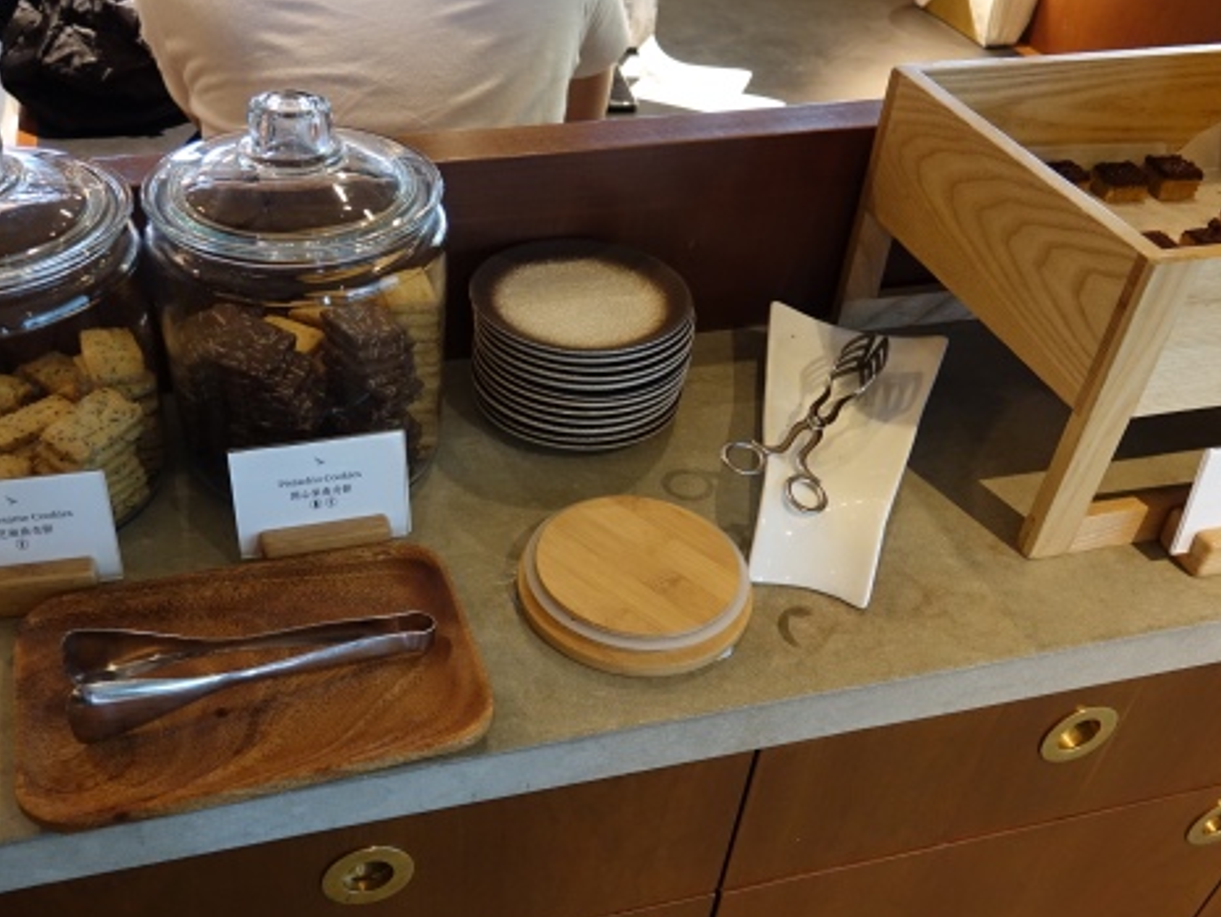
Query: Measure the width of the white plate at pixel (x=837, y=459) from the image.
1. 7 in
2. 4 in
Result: 2
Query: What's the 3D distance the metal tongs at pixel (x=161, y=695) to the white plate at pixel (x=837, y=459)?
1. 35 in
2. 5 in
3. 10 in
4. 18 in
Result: 4
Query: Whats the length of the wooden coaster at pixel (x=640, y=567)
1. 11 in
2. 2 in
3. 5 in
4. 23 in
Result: 3
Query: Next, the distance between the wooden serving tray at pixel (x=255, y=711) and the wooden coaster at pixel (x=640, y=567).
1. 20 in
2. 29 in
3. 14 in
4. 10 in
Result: 4
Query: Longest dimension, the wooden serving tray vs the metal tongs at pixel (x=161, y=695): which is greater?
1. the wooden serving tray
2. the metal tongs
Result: 1
